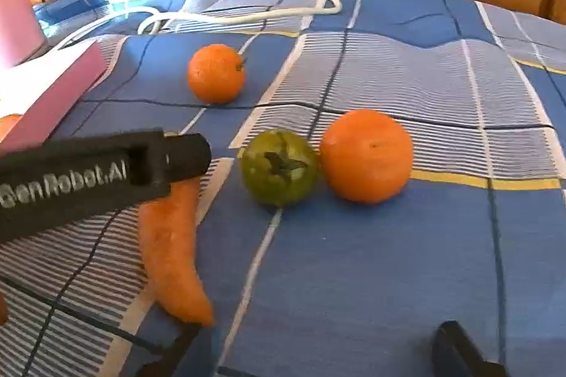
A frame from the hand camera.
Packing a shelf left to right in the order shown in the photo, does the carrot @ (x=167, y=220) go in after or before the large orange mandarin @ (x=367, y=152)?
before

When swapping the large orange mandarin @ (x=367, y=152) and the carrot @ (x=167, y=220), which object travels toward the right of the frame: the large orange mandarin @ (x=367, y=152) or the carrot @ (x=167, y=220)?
the carrot

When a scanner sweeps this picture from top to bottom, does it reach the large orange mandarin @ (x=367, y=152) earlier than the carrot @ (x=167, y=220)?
yes

